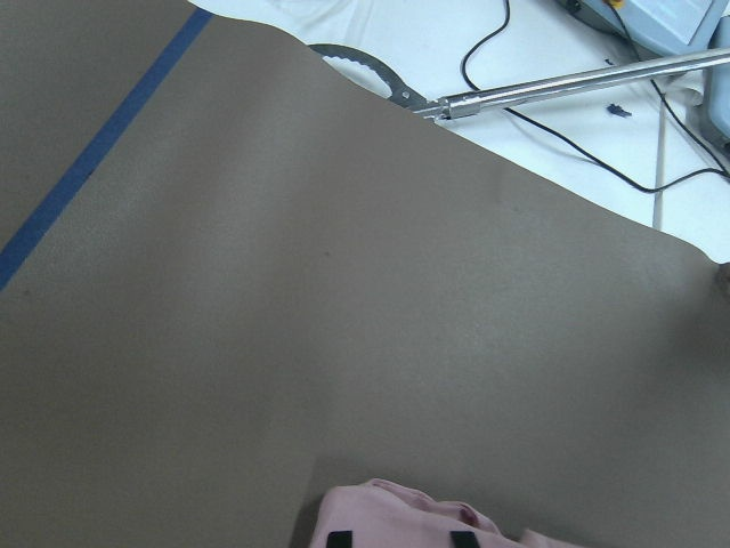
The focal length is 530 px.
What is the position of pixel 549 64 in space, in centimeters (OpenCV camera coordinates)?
(19.6, -22.7, 56.7)

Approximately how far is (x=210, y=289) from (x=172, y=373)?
4.1 centimetres

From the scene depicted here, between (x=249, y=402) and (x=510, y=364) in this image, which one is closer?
(x=249, y=402)

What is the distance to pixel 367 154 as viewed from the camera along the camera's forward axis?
0.993 ft

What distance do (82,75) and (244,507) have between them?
0.223m

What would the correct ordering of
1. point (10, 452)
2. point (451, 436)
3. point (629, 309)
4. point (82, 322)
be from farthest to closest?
point (629, 309)
point (451, 436)
point (82, 322)
point (10, 452)

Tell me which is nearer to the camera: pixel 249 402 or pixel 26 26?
pixel 249 402

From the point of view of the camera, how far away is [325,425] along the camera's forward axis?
0.765 feet

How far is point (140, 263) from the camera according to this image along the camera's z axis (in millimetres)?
238

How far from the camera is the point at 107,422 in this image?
208 millimetres

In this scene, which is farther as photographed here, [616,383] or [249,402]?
[616,383]

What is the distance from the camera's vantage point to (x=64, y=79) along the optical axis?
0.264 meters

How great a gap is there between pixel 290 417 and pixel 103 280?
0.100 metres

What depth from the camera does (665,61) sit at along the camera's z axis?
0.547m

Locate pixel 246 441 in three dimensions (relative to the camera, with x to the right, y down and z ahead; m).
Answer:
(-0.049, 0.068, 0.221)

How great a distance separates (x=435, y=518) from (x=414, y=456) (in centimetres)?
3.2

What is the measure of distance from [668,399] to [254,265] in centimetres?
23.8

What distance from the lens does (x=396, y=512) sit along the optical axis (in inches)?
8.35

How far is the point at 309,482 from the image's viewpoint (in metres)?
0.222

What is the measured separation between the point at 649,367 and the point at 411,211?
162 millimetres

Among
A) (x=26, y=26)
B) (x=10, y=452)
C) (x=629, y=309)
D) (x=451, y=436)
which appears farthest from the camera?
(x=629, y=309)

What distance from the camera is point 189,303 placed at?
0.237 metres

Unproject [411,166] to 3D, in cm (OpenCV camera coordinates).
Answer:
(2.7, -6.5, 30.9)
